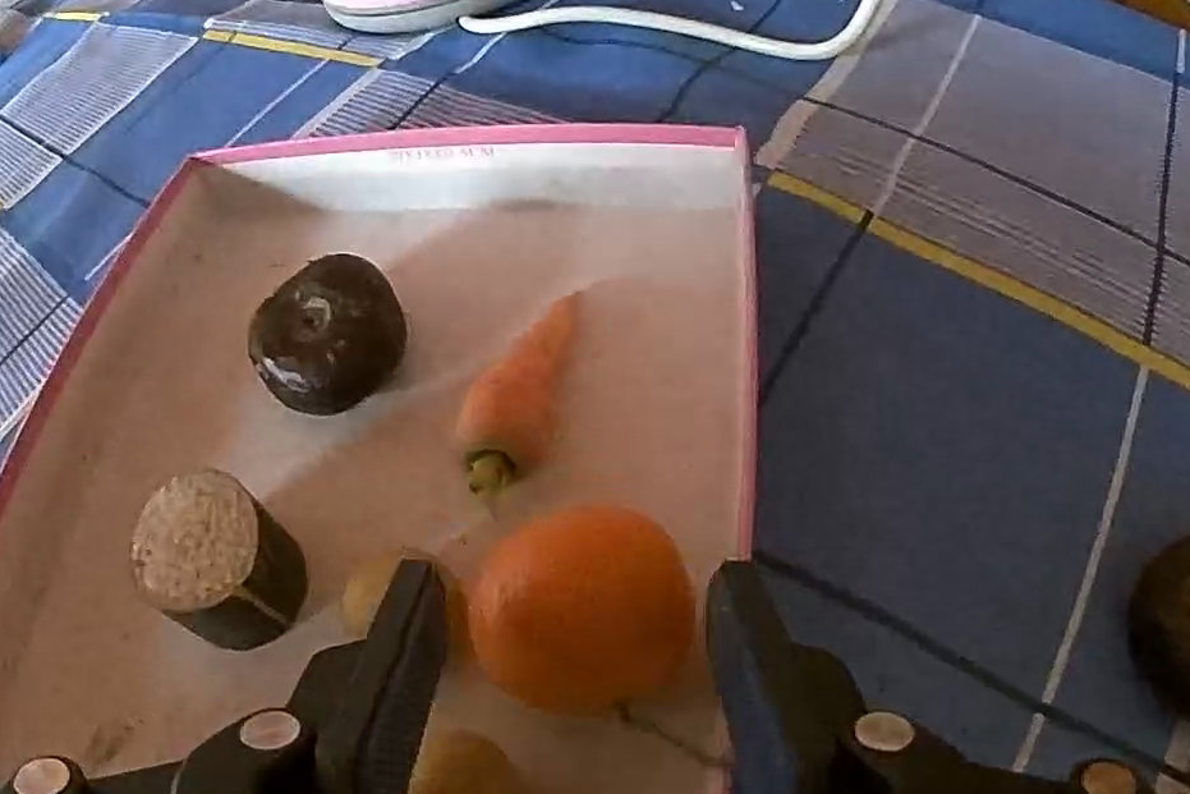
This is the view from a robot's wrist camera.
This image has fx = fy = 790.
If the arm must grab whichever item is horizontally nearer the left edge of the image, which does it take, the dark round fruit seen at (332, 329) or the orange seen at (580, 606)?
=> the dark round fruit
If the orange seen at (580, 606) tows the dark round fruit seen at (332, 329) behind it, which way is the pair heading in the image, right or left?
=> right
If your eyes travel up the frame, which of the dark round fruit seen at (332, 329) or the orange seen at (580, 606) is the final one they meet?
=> the dark round fruit
